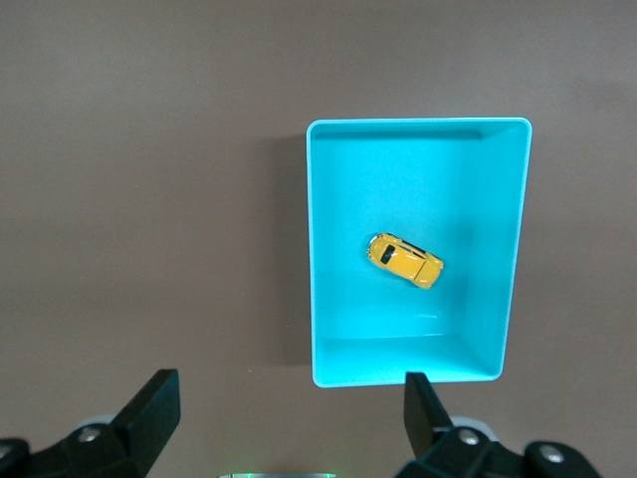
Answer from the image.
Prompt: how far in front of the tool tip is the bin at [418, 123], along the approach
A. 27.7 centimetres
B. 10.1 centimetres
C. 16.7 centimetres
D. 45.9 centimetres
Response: A.

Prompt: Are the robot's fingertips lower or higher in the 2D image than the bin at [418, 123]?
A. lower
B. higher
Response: A.

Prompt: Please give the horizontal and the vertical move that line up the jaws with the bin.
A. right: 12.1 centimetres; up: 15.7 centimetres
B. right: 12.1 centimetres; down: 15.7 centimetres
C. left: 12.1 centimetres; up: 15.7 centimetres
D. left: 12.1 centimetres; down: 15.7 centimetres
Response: A.

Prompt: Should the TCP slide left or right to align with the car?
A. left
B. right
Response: B.

